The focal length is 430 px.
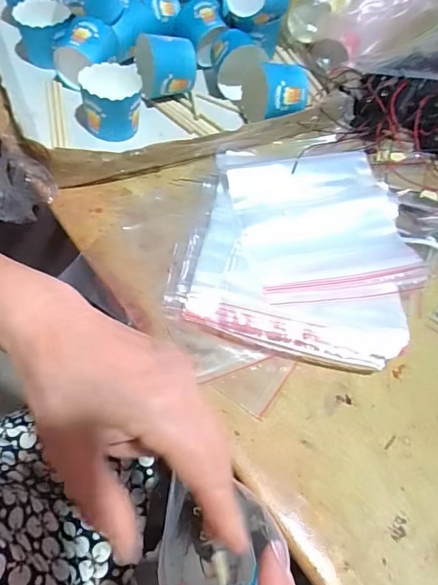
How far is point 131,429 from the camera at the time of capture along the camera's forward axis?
7.59 inches

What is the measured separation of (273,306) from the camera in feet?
1.026

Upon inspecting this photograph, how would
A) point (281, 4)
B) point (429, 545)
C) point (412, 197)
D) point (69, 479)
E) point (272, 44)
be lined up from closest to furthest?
1. point (69, 479)
2. point (429, 545)
3. point (412, 197)
4. point (281, 4)
5. point (272, 44)

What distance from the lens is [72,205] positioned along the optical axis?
14.40 inches

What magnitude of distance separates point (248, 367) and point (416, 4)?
20.74 inches

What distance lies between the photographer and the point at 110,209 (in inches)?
14.60

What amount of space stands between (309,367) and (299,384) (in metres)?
0.017

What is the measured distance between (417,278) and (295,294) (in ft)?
0.329

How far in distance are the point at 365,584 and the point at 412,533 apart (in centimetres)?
4.2

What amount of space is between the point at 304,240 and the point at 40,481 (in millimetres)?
330

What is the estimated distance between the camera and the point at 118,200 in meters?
0.379

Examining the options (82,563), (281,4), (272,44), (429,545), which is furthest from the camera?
(272,44)

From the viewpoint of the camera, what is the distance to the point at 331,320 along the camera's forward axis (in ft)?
1.026

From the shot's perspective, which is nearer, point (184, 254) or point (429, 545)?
point (429, 545)

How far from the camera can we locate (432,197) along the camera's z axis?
40.5 centimetres

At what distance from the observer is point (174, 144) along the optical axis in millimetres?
388

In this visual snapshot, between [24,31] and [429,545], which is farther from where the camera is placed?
[24,31]

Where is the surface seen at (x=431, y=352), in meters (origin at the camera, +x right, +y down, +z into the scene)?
(0.161, 0.046, 0.334)

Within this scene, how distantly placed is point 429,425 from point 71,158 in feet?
1.123

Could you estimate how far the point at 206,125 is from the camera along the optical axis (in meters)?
0.455

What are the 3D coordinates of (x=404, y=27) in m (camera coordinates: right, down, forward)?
(0.251, -0.359, 0.593)

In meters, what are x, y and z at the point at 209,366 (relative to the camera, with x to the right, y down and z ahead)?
(-0.007, 0.052, 0.301)

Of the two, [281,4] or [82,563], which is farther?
[281,4]
